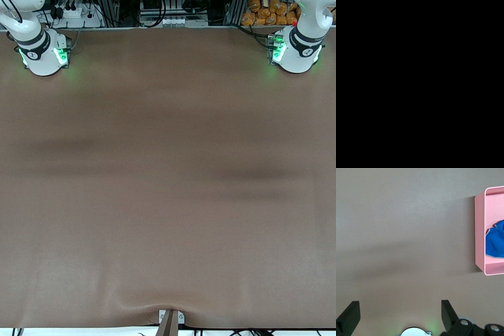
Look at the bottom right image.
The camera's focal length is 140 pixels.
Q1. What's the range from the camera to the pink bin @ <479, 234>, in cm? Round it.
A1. 57 cm

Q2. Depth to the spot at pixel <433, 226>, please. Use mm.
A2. 600 mm

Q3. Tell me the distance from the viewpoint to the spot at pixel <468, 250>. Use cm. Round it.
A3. 63 cm

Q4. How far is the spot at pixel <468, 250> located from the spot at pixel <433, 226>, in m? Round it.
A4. 0.19 m

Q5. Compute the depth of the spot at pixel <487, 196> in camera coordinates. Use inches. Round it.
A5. 23 in

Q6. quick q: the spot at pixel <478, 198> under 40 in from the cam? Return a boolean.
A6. True

